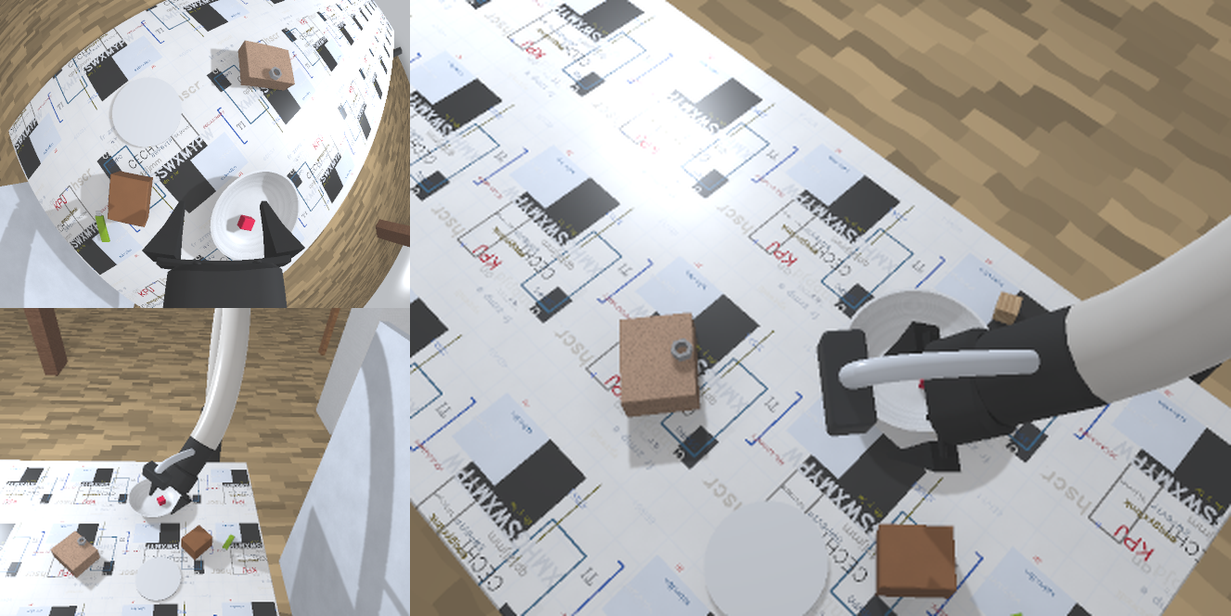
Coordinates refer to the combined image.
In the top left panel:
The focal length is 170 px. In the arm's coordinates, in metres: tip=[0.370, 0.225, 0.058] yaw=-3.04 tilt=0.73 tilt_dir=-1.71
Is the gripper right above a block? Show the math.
Block: pixel (246, 222)
Going straight down, the gripper lands at: (204, 184)
Offset right in the picture: about 0.055 m
Offset up in the picture: about -0.053 m
Picture right, in the arm's axes = (cos(yaw), sin(yaw)) = (cos(-3.04), sin(-3.04)) = (-0.995, -0.101)
Picture up, in the arm's axes = (-sin(yaw), cos(yaw)) = (0.101, -0.995)
Move = offset right * picture right + offset up * picture up = 0.055 * (-0.995, -0.101) + (-0.053) * (0.101, -0.995) = (-0.060, 0.047) m
Goal = tip + move = (0.370, 0.225) + (-0.060, 0.047) = (0.310, 0.272) m
Length of the move = sqrt((-0.060)^2 + 0.047^2) = 0.076 m
Lined up (within 0.02 m)? 0.076 >= 0.02, so no
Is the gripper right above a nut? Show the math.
Nut: pixel (276, 71)
Going straight down, the gripper lands at: (204, 184)
Offset right in the picture: about 0.097 m
Offset up in the picture: about 0.157 m
Picture right, in the arm's axes = (cos(yaw), sin(yaw)) = (cos(-3.04), sin(-3.04)) = (-0.995, -0.101)
Picture up, in the arm's axes = (-sin(yaw), cos(yaw)) = (0.101, -0.995)
Move = offset right * picture right + offset up * picture up = 0.097 * (-0.995, -0.101) + 0.157 * (0.101, -0.995) = (-0.081, -0.166) m
Goal = tip + move = (0.370, 0.225) + (-0.081, -0.166) = (0.289, 0.059) m
Length of the move = sqrt((-0.081)^2 + (-0.166)^2) = 0.185 m
Lined up (within 0.02 m)? 0.185 >= 0.02, so no
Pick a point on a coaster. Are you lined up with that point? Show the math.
Coaster: pixel (146, 111)
Going straight down, the gripper lands at: (204, 184)
Offset right in the picture: about -0.078 m
Offset up in the picture: about 0.094 m
Picture right, in the arm's axes = (cos(yaw), sin(yaw)) = (cos(-3.04), sin(-3.04)) = (-0.995, -0.101)
Picture up, in the arm's axes = (-sin(yaw), cos(yaw)) = (0.101, -0.995)
Move = offset right * picture right + offset up * picture up = -0.078 * (-0.995, -0.101) + 0.094 * (0.101, -0.995) = (0.087, -0.086) m
Goal = tip + move = (0.370, 0.225) + (0.087, -0.086) = (0.457, 0.139) m
Length of the move = sqrt(0.087^2 + (-0.086)^2) = 0.122 m
Lined up (within 0.02 m)? 0.122 >= 0.02, so no
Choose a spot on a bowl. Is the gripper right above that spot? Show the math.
Bowl: pixel (249, 206)
Going straight down, the gripper lands at: (204, 184)
Offset right in the picture: about 0.065 m
Offset up in the picture: about -0.035 m
Picture right, in the arm's axes = (cos(yaw), sin(yaw)) = (cos(-3.04), sin(-3.04)) = (-0.995, -0.101)
Picture up, in the arm's axes = (-sin(yaw), cos(yaw)) = (0.101, -0.995)
Move = offset right * picture right + offset up * picture up = 0.065 * (-0.995, -0.101) + (-0.035) * (0.101, -0.995) = (-0.068, 0.028) m
Goal = tip + move = (0.370, 0.225) + (-0.068, 0.028) = (0.302, 0.253) m
Length of the move = sqrt((-0.068)^2 + 0.028^2) = 0.074 m
Lined up (within 0.02 m)? 0.074 >= 0.02, so no
